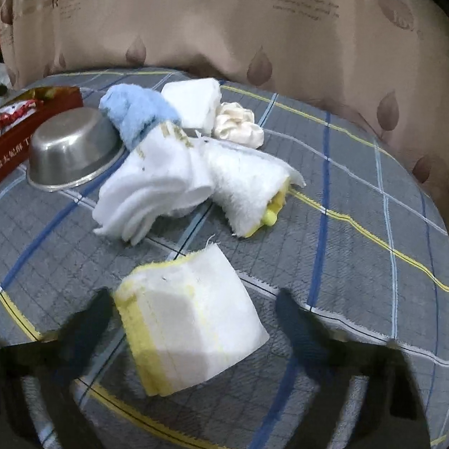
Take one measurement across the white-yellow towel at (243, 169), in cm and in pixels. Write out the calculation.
Physical size ~ 7.3 cm
Opposite edges: (225, 140), (276, 220)
Size in pixels = sqrt((276 - 225)**2 + (220 - 140)**2) = 95 px
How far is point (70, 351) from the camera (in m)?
0.062
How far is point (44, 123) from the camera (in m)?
0.189
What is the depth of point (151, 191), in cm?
11.5
